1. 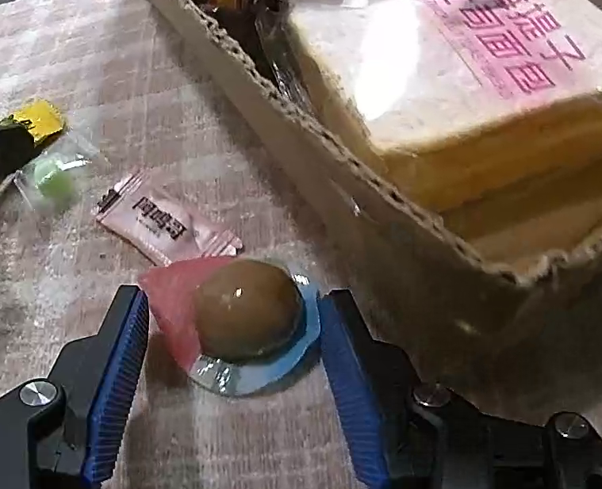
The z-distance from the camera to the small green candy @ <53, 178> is 159 millimetres.
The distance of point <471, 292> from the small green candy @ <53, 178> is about 148 millimetres.
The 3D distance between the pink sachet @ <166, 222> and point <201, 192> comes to 16 millimetres.
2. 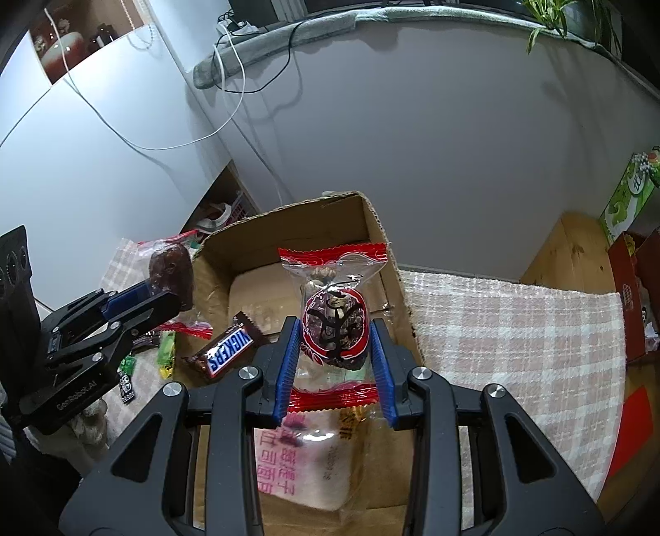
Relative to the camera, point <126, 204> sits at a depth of 410 millimetres.
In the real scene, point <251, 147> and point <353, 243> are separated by 548 millimetres, point to point.
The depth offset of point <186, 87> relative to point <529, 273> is -192 millimetres.
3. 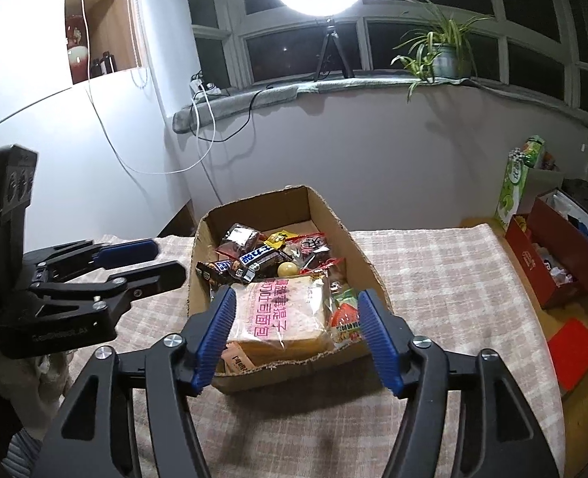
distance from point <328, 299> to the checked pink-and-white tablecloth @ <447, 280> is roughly 155 millimetres
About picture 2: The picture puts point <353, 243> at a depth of 247 millimetres.
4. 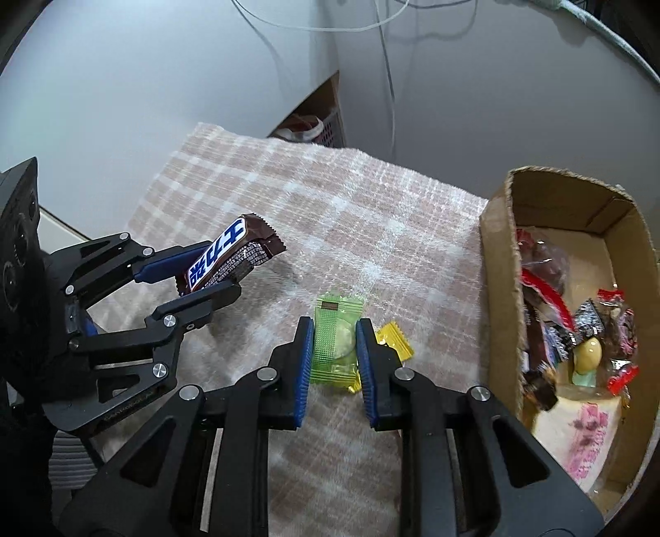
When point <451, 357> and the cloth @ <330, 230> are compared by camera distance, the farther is the cloth @ <330, 230>.
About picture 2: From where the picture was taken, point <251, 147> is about 636 millimetres away.
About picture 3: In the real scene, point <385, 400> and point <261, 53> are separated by 1547 millimetres, point to point.
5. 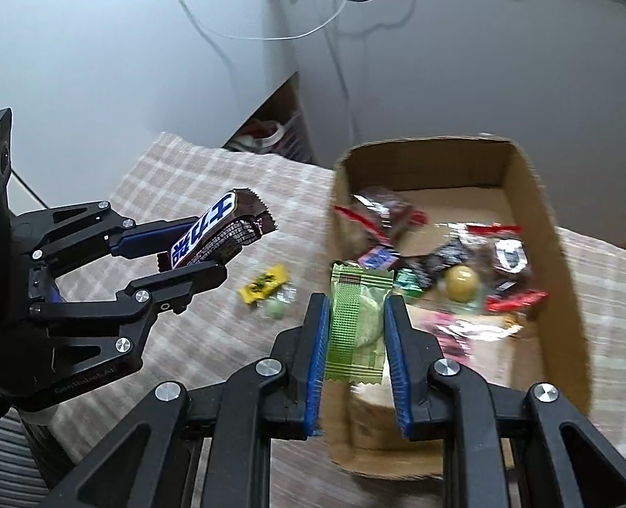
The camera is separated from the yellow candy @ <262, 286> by 295 millimetres.
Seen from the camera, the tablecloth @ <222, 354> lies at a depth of 281 millimetres.
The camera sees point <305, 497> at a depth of 203 millimetres.
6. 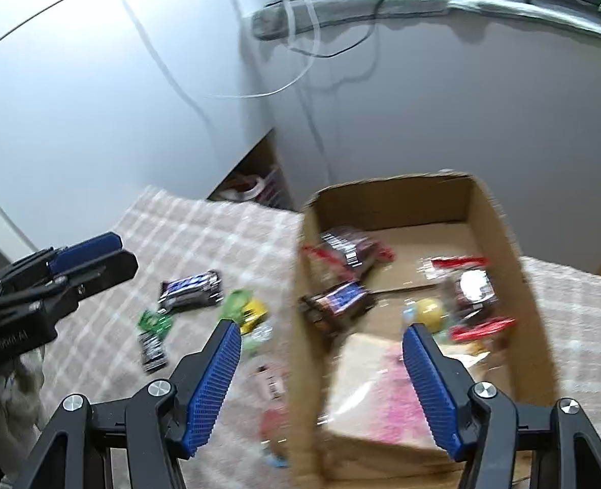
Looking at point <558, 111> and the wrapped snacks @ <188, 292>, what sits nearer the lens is the wrapped snacks @ <188, 292>.
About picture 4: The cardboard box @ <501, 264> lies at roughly 121 millimetres from the camera.
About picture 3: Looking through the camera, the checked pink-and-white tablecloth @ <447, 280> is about 258 millimetres away.
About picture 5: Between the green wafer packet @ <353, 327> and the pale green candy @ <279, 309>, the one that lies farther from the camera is the pale green candy.
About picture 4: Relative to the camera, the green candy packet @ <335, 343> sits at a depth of 122 millimetres.
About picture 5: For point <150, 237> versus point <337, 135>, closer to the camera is point <150, 237>.
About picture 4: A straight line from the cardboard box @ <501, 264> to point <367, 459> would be 146 millimetres long.
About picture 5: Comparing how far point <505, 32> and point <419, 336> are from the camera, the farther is point <505, 32>.
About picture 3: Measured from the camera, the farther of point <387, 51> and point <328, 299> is point <387, 51>.
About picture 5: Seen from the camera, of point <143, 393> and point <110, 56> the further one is point <110, 56>.
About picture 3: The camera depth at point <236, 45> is 1063 millimetres.
